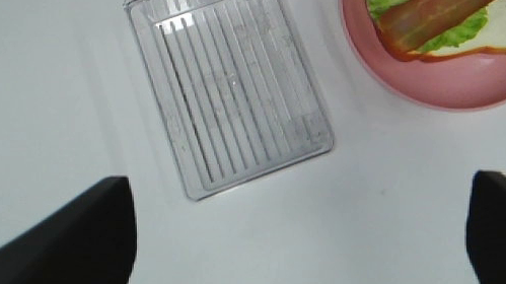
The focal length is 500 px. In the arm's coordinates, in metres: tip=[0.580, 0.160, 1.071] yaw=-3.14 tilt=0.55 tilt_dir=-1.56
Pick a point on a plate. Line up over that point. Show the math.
Plate: pixel (477, 81)
Spot straight below the gripper: (292, 181)
Error right in the picture ~ 0.172 m
Error up in the picture ~ 0.095 m
Picture right, in the arm's axes = (cos(yaw), sin(yaw)) = (cos(-3.14), sin(-3.14)) = (-1.000, -0.002)
Picture up, in the arm's axes = (-sin(yaw), cos(yaw)) = (0.002, -1.000)
Move = error right * picture right + error up * picture up = 0.172 * (-1.000, -0.002) + 0.095 * (0.002, -1.000) = (-0.172, -0.095) m
Target = tip + move = (0.580, 0.160) + (-0.172, -0.095) = (0.408, 0.065) m
Length of the move = sqrt((-0.172)**2 + (-0.095)**2) = 0.196 m
Lined up to begin with (within 0.02 m)? 0.196 >= 0.02, so no
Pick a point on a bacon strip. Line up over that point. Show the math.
Bacon strip: pixel (440, 7)
Spot straight below the gripper: (292, 181)
Error right in the picture ~ 0.133 m
Error up in the picture ~ 0.159 m
Picture right, in the arm's axes = (cos(yaw), sin(yaw)) = (cos(-3.14), sin(-3.14)) = (-1.000, -0.002)
Picture up, in the arm's axes = (-sin(yaw), cos(yaw)) = (0.002, -1.000)
Move = error right * picture right + error up * picture up = 0.133 * (-1.000, -0.002) + 0.159 * (0.002, -1.000) = (-0.133, -0.159) m
Target = tip + move = (0.580, 0.160) + (-0.133, -0.159) = (0.447, 0.001) m
Length of the move = sqrt((-0.133)**2 + (-0.159)**2) = 0.207 m
Lined up to begin with (within 0.02 m)? 0.207 >= 0.02, so no
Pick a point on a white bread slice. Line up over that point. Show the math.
White bread slice: pixel (501, 36)
Spot straight below the gripper: (292, 181)
Error right in the picture ~ 0.189 m
Error up in the picture ~ 0.135 m
Picture right, in the arm's axes = (cos(yaw), sin(yaw)) = (cos(-3.14), sin(-3.14)) = (-1.000, -0.002)
Picture up, in the arm's axes = (-sin(yaw), cos(yaw)) = (0.002, -1.000)
Move = error right * picture right + error up * picture up = 0.189 * (-1.000, -0.002) + 0.135 * (0.002, -1.000) = (-0.189, -0.135) m
Target = tip + move = (0.580, 0.160) + (-0.189, -0.135) = (0.391, 0.025) m
Length of the move = sqrt((-0.189)**2 + (-0.135)**2) = 0.232 m
Lined up to begin with (within 0.02 m)? 0.232 >= 0.02, so no
